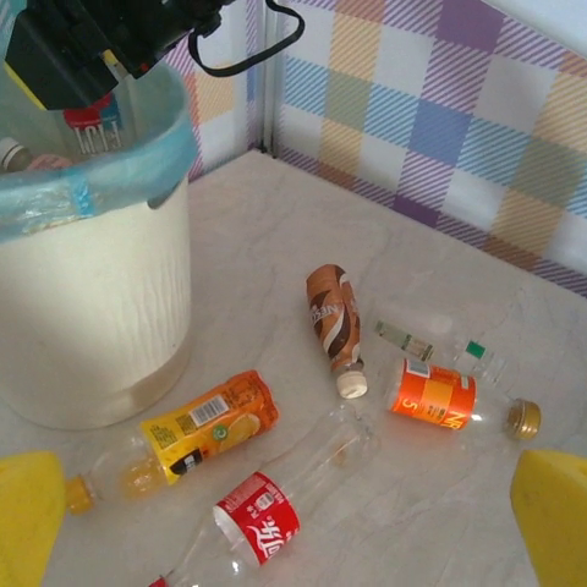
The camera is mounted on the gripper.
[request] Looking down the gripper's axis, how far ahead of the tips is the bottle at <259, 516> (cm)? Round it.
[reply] 20 cm.
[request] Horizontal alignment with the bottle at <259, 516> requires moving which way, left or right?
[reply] Left.
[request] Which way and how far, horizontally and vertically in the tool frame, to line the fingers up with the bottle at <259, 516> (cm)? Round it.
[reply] Left by 2 cm, down by 26 cm.
